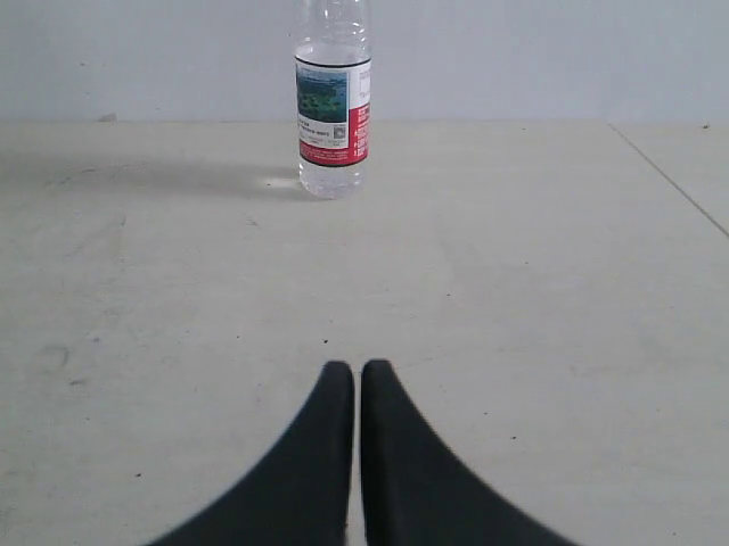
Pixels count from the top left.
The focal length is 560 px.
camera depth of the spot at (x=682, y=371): 14 in.
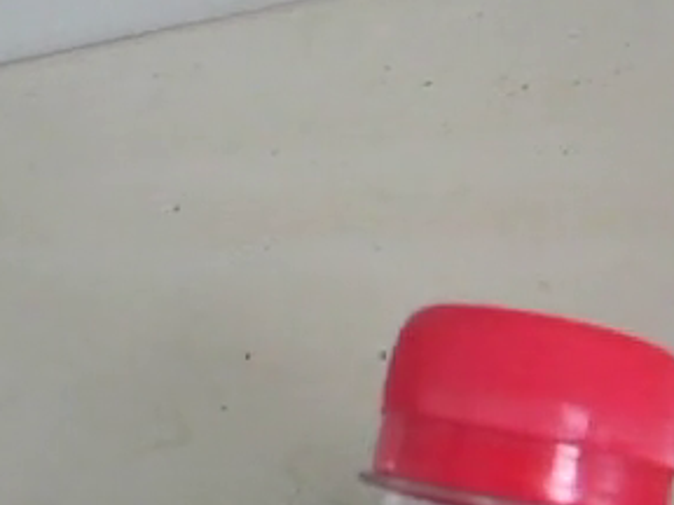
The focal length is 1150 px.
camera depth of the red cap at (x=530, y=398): 4 in.
